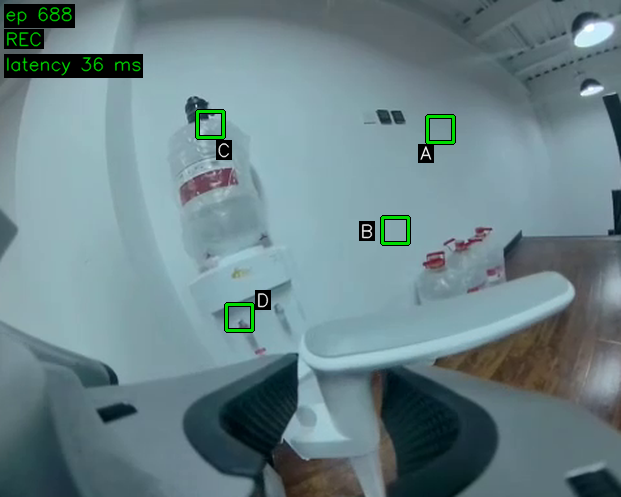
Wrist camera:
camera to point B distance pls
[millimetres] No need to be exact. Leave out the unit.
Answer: 1020
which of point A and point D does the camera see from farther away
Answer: point A
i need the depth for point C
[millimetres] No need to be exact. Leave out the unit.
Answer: 568
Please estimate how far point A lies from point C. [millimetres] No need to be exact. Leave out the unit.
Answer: 1499
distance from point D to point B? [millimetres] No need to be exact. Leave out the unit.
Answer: 882
